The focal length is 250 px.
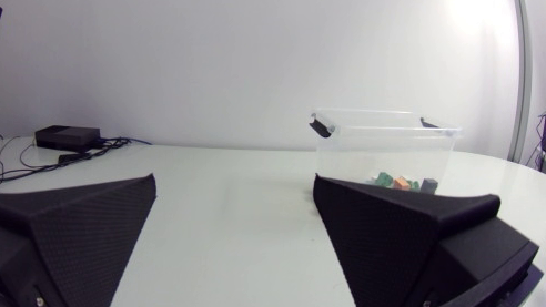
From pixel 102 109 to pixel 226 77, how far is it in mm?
464

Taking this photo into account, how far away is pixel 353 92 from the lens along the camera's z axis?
2.598ft

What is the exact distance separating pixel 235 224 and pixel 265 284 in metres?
0.144

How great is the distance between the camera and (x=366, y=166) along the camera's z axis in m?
0.393

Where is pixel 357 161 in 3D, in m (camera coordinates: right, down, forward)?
(0.137, 0.015, 0.389)

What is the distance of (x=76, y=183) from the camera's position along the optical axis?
446 millimetres

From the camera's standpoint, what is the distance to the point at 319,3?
68.7cm

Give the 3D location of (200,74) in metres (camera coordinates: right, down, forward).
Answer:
(-0.223, -0.243, 0.727)

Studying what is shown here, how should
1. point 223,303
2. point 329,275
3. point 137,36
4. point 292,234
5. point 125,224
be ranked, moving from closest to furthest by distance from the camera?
point 125,224 < point 223,303 < point 329,275 < point 292,234 < point 137,36

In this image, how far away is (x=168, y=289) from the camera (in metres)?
0.256

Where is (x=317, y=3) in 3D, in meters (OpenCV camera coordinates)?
(0.159, -0.463, 0.686)

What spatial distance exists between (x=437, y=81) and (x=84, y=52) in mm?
1332

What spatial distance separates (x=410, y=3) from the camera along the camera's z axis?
705 mm

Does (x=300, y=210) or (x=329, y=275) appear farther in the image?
(x=300, y=210)

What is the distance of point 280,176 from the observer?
616mm

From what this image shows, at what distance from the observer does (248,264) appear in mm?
323

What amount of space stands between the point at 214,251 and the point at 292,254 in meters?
0.112

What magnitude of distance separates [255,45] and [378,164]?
52.4 cm

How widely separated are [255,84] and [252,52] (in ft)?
0.331

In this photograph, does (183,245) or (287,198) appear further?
(287,198)

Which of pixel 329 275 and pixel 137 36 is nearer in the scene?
pixel 329 275

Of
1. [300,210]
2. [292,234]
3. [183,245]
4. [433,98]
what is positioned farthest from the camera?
[433,98]

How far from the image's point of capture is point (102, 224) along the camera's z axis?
6.0 cm
